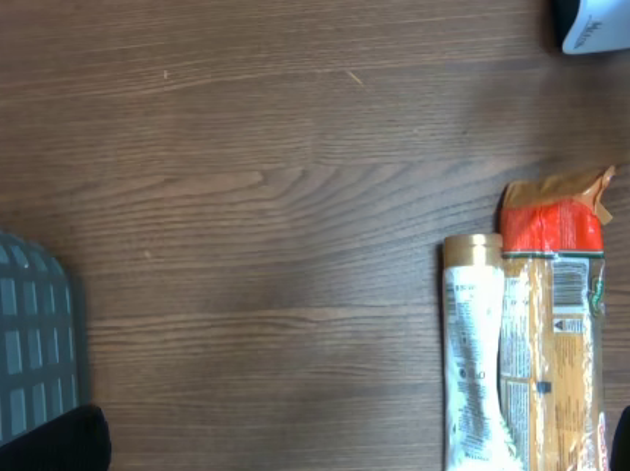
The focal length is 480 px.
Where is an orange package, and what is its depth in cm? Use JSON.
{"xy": [554, 217], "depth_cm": 36.9}
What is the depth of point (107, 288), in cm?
41.7
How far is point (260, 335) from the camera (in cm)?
41.2
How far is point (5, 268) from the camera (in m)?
0.30
